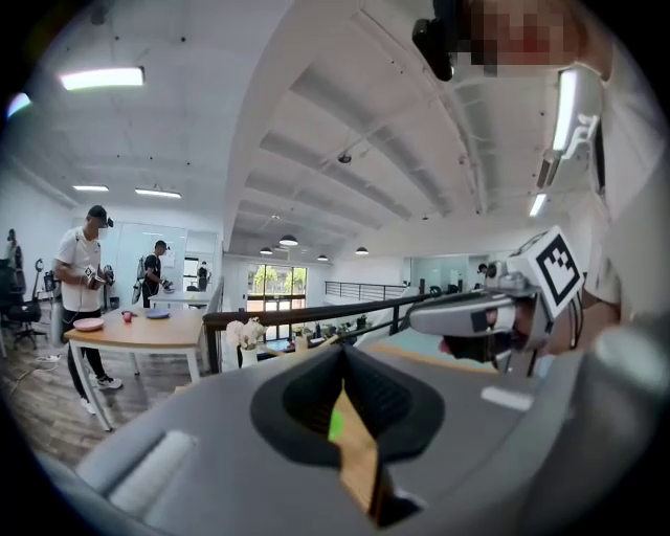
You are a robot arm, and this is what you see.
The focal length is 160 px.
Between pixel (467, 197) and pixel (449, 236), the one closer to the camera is pixel (467, 197).
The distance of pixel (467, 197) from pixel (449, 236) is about 1.55 meters.
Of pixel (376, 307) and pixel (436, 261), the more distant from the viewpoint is pixel (436, 261).
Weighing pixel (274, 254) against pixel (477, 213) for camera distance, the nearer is pixel (477, 213).
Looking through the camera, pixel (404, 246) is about 5.91 meters away.
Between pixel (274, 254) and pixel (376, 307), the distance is 6.40 meters.
